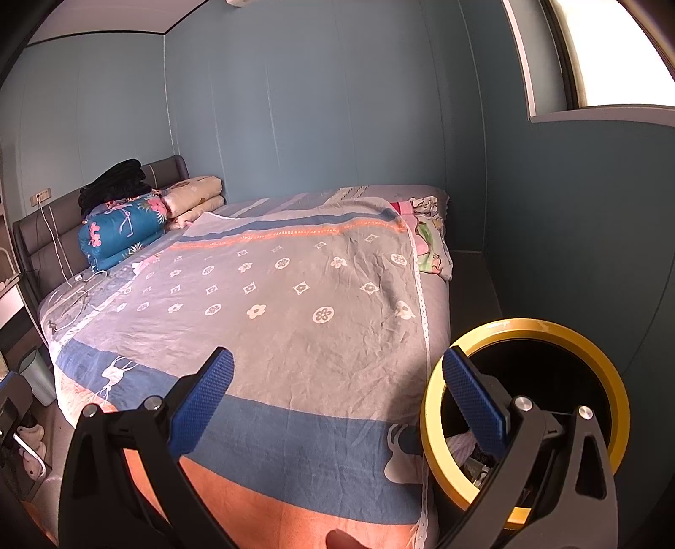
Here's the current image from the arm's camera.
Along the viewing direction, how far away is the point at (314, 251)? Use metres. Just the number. 0.725
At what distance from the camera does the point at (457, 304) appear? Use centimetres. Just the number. 120.3
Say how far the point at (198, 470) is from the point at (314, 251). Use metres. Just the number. 0.603
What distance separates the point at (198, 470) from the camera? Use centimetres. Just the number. 21.6
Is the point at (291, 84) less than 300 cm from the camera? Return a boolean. True
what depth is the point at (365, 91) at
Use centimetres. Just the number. 137.4
